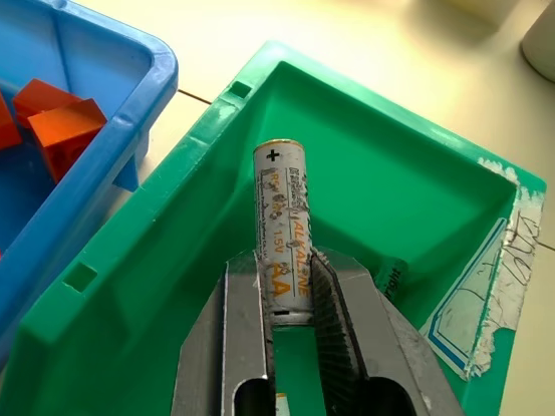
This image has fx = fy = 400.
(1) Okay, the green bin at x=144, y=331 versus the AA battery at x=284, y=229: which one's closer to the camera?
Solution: It's the AA battery.
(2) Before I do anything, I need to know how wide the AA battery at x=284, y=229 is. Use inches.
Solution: It measures about 0.5 inches.
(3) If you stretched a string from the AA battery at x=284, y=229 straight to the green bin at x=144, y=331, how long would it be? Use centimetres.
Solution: Somewhere around 10.3 centimetres.
